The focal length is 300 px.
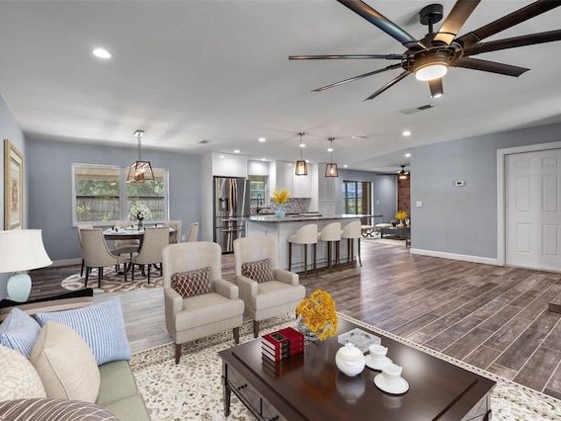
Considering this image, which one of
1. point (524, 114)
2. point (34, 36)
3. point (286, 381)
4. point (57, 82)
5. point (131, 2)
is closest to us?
point (286, 381)

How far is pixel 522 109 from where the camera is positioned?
439cm

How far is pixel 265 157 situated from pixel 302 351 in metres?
7.08

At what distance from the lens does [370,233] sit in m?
11.4

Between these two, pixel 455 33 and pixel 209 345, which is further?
pixel 209 345

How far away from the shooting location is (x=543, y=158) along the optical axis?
17.6 ft

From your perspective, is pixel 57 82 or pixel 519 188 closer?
pixel 57 82

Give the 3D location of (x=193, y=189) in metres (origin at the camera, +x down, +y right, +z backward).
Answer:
(-0.57, -2.34, -8.19)

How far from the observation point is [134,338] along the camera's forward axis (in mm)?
3021

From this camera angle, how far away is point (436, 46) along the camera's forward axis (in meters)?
1.85

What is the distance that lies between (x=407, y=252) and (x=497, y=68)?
19.9 ft

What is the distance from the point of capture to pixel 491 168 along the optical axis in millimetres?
5914

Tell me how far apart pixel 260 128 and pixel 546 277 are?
17.9ft

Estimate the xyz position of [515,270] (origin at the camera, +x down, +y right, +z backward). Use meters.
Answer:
(1.10, 4.31, -5.46)

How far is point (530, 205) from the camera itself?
551cm

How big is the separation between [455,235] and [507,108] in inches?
118

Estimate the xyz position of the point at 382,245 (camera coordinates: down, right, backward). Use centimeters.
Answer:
(104, 302, -887)

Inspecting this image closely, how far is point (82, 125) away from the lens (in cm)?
511

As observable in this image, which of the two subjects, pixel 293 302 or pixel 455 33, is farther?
pixel 293 302

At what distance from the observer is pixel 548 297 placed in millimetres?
3925

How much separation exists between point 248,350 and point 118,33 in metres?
2.54

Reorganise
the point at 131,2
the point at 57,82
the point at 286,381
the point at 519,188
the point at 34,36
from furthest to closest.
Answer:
the point at 519,188 → the point at 57,82 → the point at 34,36 → the point at 131,2 → the point at 286,381

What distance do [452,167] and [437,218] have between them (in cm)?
118
